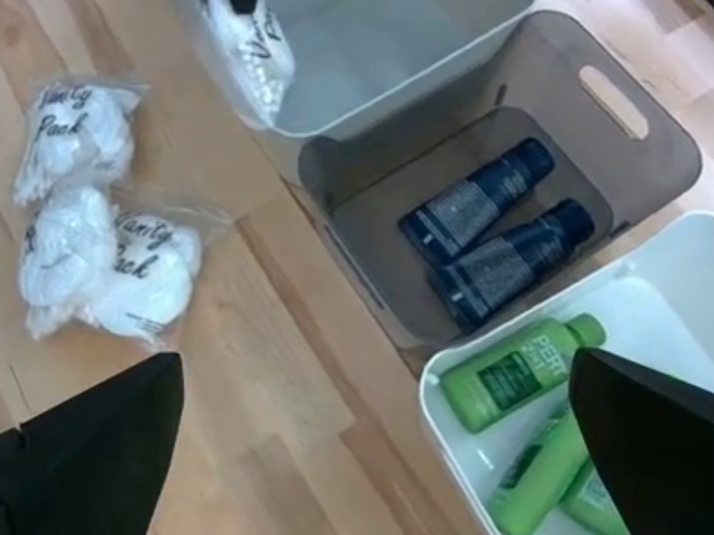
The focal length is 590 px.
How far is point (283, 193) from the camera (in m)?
0.40
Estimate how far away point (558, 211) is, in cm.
36.5
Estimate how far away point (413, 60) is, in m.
0.43
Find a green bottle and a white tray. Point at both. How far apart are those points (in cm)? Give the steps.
Green bottle: pixel (520, 368), depth ≈ 33.2 cm
White tray: pixel (668, 307), depth ≈ 37.1 cm
Offset in the image plane ≈ 11.2 cm
Depth offset = 37.1 − 33.2 = 3.9 cm
Total distance = √(offset in the image plane² + depth offset²) = √(11.2² + 3.9²) = 11.9 cm
